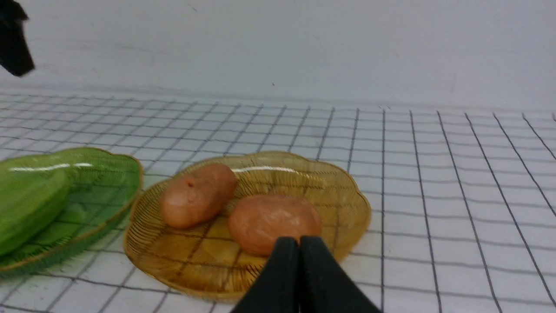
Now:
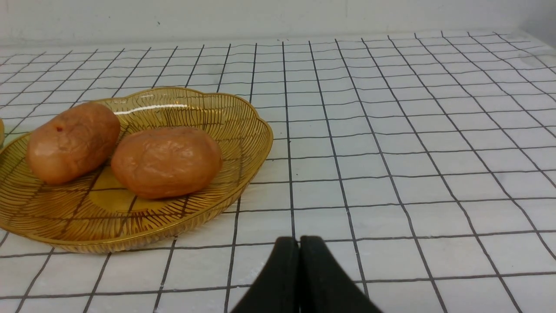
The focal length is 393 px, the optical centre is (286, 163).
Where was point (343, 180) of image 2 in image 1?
[436, 263]
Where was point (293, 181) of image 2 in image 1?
[385, 257]
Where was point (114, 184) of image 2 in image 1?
[224, 234]
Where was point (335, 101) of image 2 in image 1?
[433, 178]
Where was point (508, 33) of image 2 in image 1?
out of view
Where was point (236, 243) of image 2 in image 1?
hidden
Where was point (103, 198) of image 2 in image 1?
[214, 247]
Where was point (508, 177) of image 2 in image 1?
out of view
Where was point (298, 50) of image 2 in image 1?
[399, 119]
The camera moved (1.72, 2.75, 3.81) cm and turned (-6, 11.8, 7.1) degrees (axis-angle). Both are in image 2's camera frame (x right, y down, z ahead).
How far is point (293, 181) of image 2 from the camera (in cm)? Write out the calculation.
Same point in image 1: (385, 257)
Lens distortion: small
With the camera's turn undone = (385, 257) rotated by (6, -11.8, -7.1) degrees = (309, 205)
Disparity in y = 205 - 181 = 24 px
Pixels from centre = 205 - 163 = 42 px
Depth = (focal length * move down - pixels from centre * move ahead) / disparity = (393 * 2.75 - 42 * 3.81) / 24 = (1080.75 - 160.02) / 24 = 920.73 / 24 = 38.4 cm
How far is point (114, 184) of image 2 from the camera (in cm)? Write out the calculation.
Same point in image 1: (224, 234)
Lens distortion: small
With the camera's turn undone = (224, 234) rotated by (6, -11.8, -7.1) degrees = (146, 207)
Disparity in x = 146 - 114 = 32 px
Pixels from centre = 146 - 286 = -140 px
Depth = (focal length * move right - pixels from centre * move ahead) / disparity = (393 * 1.72 - (-140) * 3.81) / 32 = (675.96 - (-533.4)) / 32 = 1209.36 / 32 = 37.8 cm
